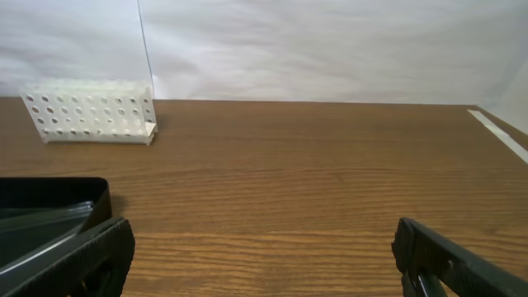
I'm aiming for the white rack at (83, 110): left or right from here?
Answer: Left, no doubt.
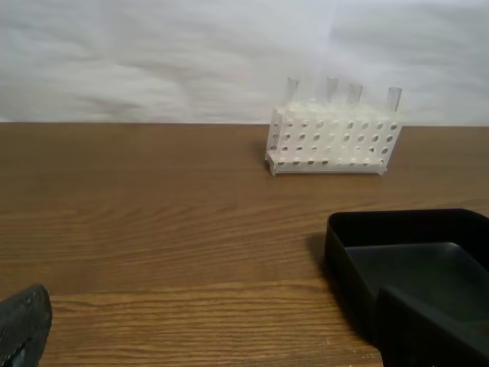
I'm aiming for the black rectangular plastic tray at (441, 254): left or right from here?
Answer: Right, no doubt.
